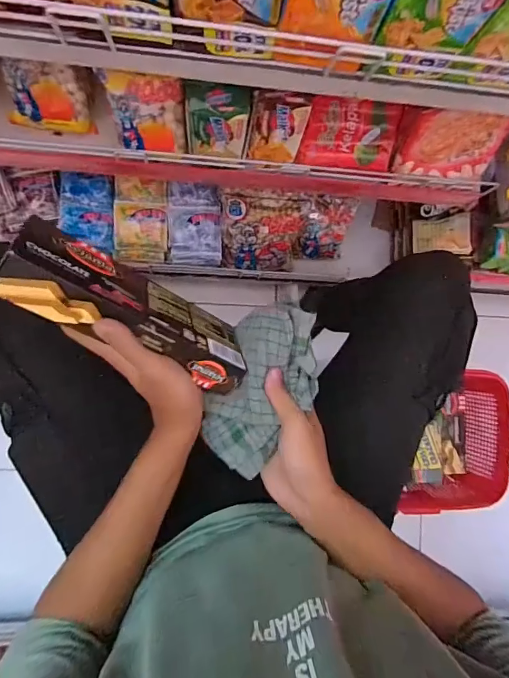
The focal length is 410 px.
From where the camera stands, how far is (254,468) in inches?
15.43

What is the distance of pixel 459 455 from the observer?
0.954m

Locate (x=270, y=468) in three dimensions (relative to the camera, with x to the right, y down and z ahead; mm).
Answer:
(14, 118, 377)

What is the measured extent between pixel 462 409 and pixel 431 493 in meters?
0.209

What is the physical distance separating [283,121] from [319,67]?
0.152m

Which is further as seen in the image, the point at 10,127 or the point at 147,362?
the point at 10,127

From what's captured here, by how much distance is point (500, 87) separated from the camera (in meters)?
0.402

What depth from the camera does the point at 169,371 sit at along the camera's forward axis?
0.341 m

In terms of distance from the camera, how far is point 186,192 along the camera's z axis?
793 millimetres

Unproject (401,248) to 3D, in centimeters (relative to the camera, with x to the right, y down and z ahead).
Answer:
(31.3, -19.3, 88.0)

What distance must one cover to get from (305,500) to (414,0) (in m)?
0.401

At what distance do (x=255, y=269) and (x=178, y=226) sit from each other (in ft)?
0.573

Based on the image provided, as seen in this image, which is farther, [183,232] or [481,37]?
[183,232]

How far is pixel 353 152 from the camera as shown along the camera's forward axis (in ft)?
1.978

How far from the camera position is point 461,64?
370mm

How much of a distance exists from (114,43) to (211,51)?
0.269 ft

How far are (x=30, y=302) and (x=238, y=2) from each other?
0.898ft

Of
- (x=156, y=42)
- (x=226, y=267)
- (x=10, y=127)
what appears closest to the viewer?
(x=156, y=42)

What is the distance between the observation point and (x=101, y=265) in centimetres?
35.6

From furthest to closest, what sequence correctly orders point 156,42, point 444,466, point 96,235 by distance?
point 444,466, point 96,235, point 156,42

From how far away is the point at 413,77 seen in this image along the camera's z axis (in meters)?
0.390

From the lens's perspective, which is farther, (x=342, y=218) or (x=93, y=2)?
(x=342, y=218)

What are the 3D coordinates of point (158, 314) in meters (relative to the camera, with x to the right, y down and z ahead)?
(-0.083, -0.021, 0.357)
